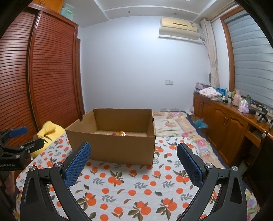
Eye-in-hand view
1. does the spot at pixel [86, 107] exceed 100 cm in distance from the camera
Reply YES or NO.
YES
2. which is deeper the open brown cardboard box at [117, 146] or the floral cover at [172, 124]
the floral cover
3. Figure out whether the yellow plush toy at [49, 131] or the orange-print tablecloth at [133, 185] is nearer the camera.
the orange-print tablecloth
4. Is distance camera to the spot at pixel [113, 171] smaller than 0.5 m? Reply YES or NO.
YES
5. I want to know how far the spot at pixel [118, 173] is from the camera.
28.4 cm
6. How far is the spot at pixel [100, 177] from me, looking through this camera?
26.5 cm
